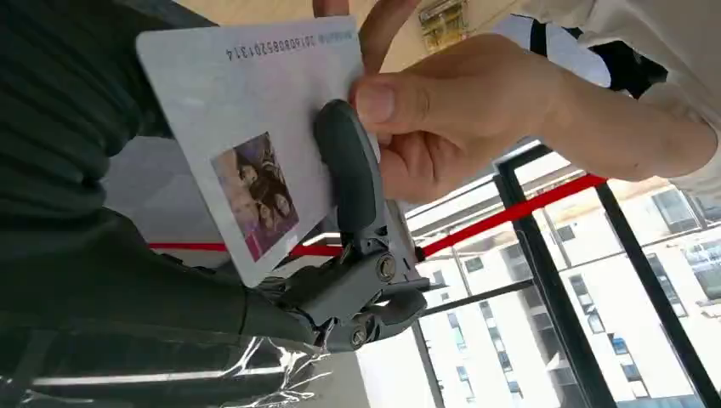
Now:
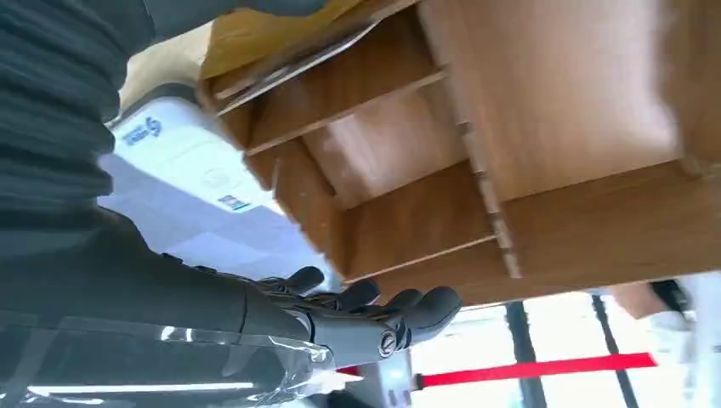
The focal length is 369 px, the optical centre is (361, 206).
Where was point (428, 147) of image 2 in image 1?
out of view
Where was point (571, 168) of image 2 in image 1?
out of view
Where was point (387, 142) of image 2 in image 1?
out of view
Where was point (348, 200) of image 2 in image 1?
out of view
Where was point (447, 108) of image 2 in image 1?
out of view
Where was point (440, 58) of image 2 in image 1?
out of view
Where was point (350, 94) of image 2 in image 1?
out of view
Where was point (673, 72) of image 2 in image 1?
out of view
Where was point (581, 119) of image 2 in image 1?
out of view
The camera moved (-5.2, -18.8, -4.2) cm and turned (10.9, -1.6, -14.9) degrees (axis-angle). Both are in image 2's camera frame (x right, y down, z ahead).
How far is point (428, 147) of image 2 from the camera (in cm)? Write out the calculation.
In image 1: out of view, so can't triangulate
Depth ≈ 21.4 cm
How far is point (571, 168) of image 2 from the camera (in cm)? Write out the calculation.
In image 1: out of view, so can't triangulate
Depth ≈ 21.1 cm
